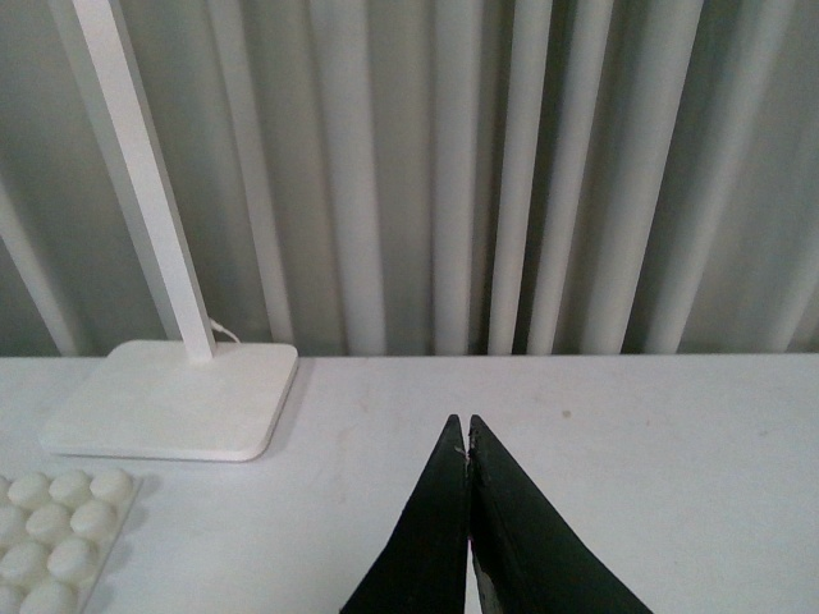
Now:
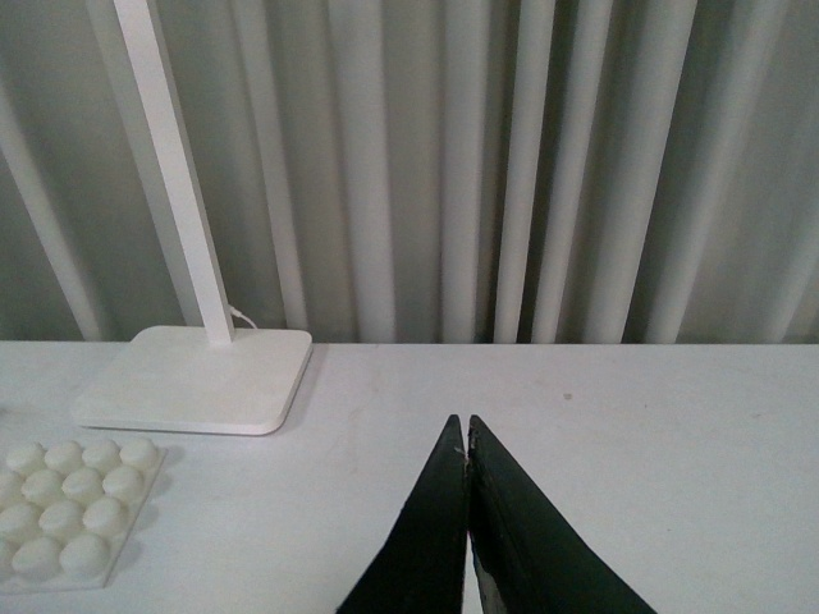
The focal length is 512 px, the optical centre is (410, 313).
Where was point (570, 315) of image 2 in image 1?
[567, 325]
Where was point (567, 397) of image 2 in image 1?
[566, 414]
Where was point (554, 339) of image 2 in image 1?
[551, 350]
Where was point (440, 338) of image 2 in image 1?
[433, 351]
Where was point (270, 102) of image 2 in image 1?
[249, 105]
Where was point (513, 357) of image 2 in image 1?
[509, 370]
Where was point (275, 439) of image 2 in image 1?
[258, 465]
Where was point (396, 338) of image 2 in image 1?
[386, 351]
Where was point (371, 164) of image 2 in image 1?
[358, 170]
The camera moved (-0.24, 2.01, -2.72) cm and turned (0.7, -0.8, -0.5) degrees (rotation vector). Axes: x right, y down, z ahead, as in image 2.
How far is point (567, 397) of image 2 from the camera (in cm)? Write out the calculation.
Same point in image 1: (566, 414)
Lens distortion: small
With the camera's turn undone = (566, 414) rotated by (-0.7, 0.8, 0.5) degrees = (573, 422)
Shift in y = 422 − 397 = 25 px
Pixels from centre = 422 − 313 = 109 px
Depth = (focal length × move down − pixels from centre × move ahead) ÷ shift = (512 × 2.01 − 109 × (-2.72)) ÷ 25 = (1029.12 − (-296.48)) ÷ 25 = 1325.6 ÷ 25 = 53.0 cm
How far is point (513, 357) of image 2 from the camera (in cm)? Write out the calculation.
Same point in image 1: (509, 370)
Lens distortion: small
With the camera's turn undone = (509, 370) rotated by (-0.7, 0.8, 0.5) degrees = (516, 377)
Shift in y = 377 − 357 = 20 px
Pixels from centre = 377 − 313 = 64 px
Depth = (focal length × move down − pixels from centre × move ahead) ÷ shift = (512 × 2.01 − 64 × (-2.72)) ÷ 20 = (1029.12 − (-174.08)) ÷ 20 = 1203.2 ÷ 20 = 60.2 cm
